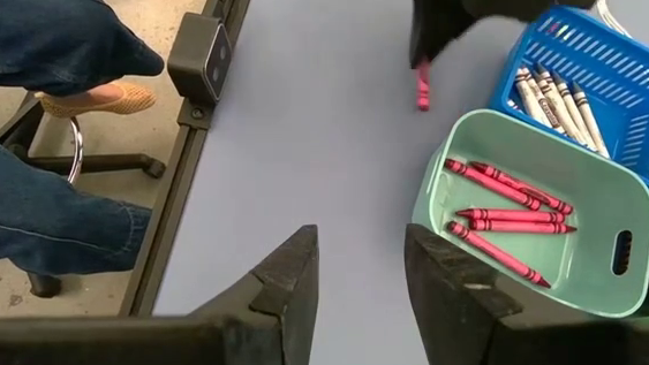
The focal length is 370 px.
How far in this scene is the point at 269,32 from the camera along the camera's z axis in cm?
31.6

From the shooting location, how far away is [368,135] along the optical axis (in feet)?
1.001

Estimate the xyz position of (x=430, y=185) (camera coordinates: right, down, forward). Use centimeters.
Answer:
(6.9, 0.2, 24.6)

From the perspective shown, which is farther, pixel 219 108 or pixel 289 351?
pixel 219 108

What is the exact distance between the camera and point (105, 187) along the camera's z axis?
1018mm

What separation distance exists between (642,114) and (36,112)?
1.198m

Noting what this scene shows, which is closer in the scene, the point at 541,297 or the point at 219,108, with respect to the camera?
the point at 541,297

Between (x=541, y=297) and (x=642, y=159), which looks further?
(x=642, y=159)

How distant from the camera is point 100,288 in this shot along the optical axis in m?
0.969

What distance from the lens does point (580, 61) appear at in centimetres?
31.9

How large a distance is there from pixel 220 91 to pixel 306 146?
0.252ft

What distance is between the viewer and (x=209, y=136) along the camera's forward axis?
11.39 inches

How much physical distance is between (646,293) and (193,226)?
306 millimetres

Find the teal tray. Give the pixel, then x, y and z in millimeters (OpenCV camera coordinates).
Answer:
[591,196], at (209, 11, 289)

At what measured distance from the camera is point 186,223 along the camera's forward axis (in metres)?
0.272

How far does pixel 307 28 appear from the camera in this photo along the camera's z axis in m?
0.321

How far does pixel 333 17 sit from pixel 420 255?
28.4cm

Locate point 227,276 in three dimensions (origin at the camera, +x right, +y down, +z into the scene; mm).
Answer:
(-68, 67, 267)
